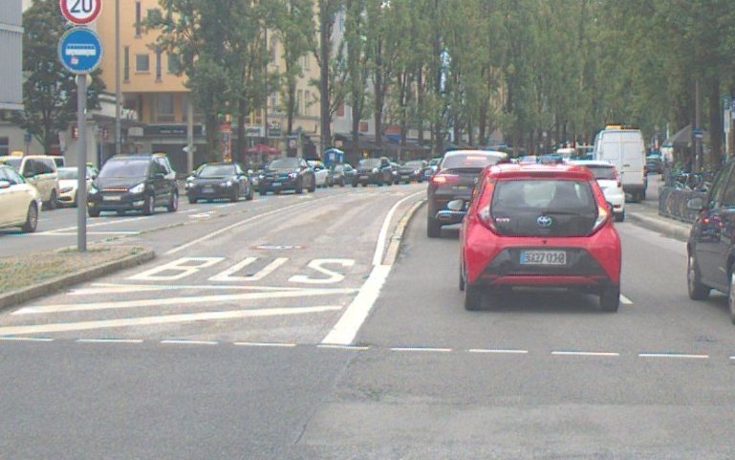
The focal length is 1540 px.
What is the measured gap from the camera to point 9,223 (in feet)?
108

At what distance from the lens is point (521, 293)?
15693 mm

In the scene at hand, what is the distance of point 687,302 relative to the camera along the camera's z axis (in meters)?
16.7

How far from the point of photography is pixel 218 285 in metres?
19.0

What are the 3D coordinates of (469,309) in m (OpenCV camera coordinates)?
(1.05, 0.78, 15.87)

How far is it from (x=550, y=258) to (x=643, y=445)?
22.9 feet

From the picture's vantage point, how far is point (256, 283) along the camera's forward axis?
1944 cm

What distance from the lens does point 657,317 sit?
15.3 metres

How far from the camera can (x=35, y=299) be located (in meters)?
16.6

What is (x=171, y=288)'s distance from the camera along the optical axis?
18443 mm

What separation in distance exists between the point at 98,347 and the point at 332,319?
9.43 feet

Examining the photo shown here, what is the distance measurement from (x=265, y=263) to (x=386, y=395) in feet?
40.8

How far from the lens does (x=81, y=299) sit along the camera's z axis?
17155 millimetres

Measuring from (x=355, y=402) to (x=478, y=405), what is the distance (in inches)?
33.4

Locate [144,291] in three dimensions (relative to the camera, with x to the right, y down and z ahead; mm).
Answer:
(-2555, 666, 18119)

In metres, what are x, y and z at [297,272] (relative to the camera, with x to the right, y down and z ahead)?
(-0.93, 0.54, 21.06)
